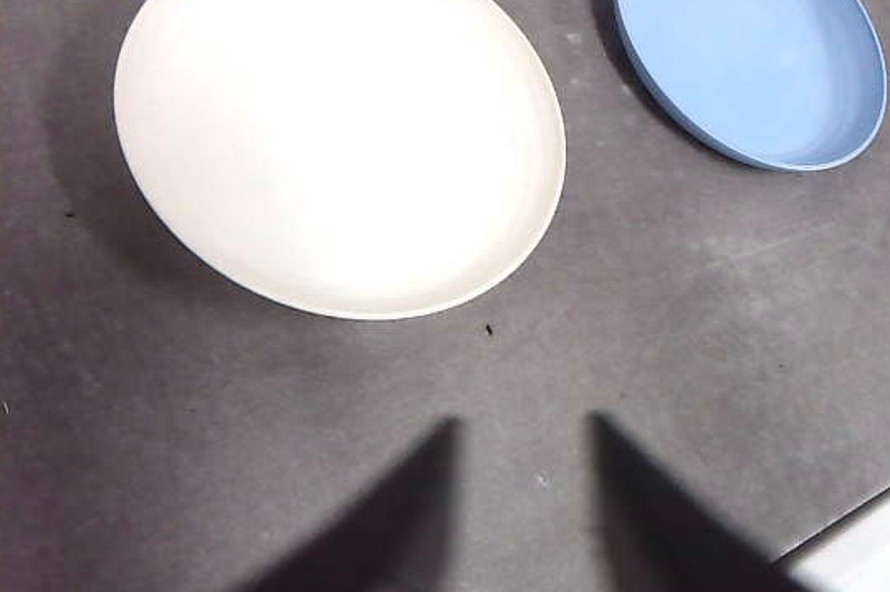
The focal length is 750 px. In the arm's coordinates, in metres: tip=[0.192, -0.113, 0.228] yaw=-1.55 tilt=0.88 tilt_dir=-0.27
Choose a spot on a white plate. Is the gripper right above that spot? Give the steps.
White plate: pixel (338, 121)
Going straight down, the gripper lands at: (359, 557)
Error right in the picture ≈ -0.031 m
Error up in the picture ≈ 0.193 m
Picture right, in the arm's axes = (cos(yaw), sin(yaw)) = (cos(-1.55), sin(-1.55)) = (0.021, -1.000)
Picture up, in the arm's axes = (-sin(yaw), cos(yaw)) = (1.000, 0.021)
Move = error right × picture right + error up × picture up = -0.031 × (0.021, -1.000) + 0.193 × (1.000, 0.021) = (0.192, 0.035) m
Target = tip + move = (0.192, -0.113) + (0.192, 0.035) = (0.384, -0.078) m
Distance to move = √(0.192² + 0.035²) = 0.195 m
Lined up (within 0.02 m)? 0.195 ≥ 0.02, so no
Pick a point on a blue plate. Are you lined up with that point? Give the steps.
Blue plate: pixel (750, 32)
Going straight down, the gripper lands at: (359, 557)
Error right in the picture ≈ 0.221 m
Error up in the picture ≈ 0.325 m
Picture right, in the arm's axes = (cos(yaw), sin(yaw)) = (cos(-1.55), sin(-1.55)) = (0.021, -1.000)
Picture up, in the arm's axes = (-sin(yaw), cos(yaw)) = (1.000, 0.021)
Move = error right × picture right + error up × picture up = 0.221 × (0.021, -1.000) + 0.325 × (1.000, 0.021) = (0.330, -0.214) m
Target = tip + move = (0.192, -0.113) + (0.330, -0.214) = (0.522, -0.327) m
Distance to move = √(0.330² + (-0.214)²) = 0.393 m
Lined up (within 0.02 m)? 0.393 ≥ 0.02, so no
